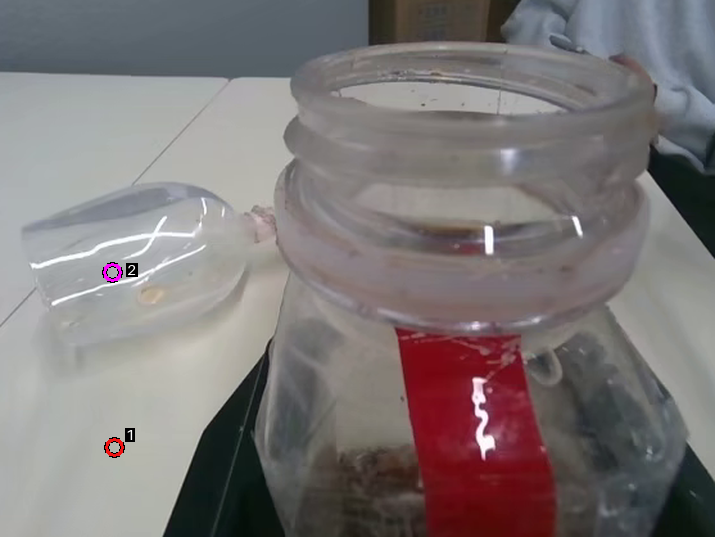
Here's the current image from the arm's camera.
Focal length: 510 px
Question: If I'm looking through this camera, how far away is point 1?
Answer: around 0.207 m

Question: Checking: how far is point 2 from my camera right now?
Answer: around 0.223 m

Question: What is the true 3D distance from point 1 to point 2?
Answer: around 0.074 m

